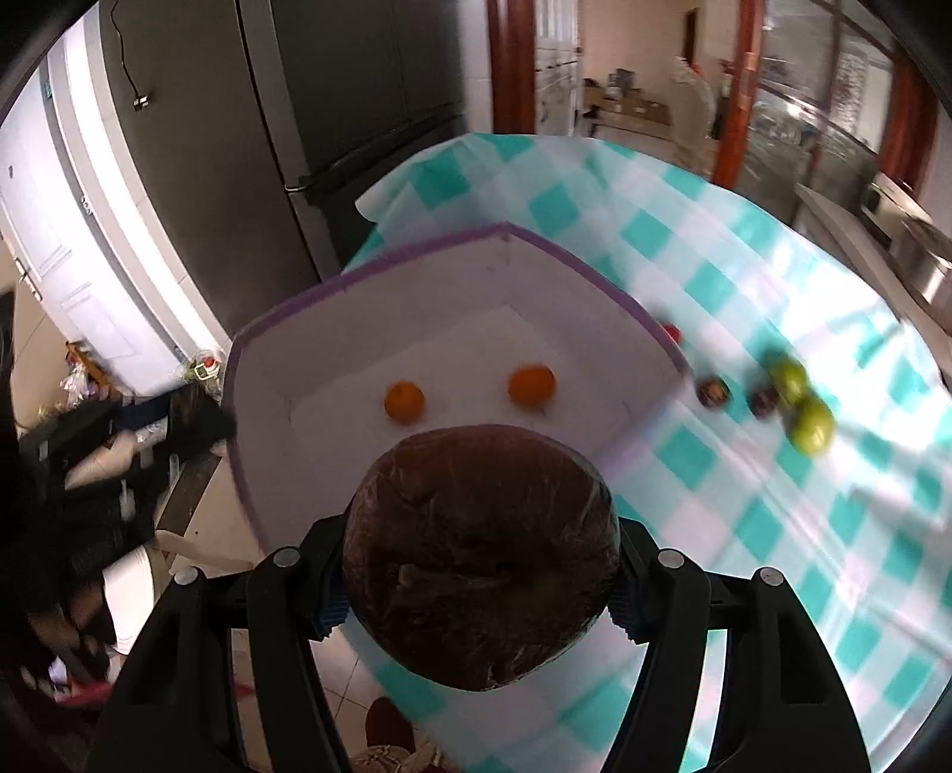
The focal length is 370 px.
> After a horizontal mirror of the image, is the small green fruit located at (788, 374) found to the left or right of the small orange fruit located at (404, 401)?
left
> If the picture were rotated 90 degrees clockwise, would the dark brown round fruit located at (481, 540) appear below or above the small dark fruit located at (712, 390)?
above
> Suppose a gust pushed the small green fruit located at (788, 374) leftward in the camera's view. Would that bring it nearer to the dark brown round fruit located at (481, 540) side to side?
yes
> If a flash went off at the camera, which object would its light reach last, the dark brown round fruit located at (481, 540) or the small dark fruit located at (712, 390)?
the small dark fruit
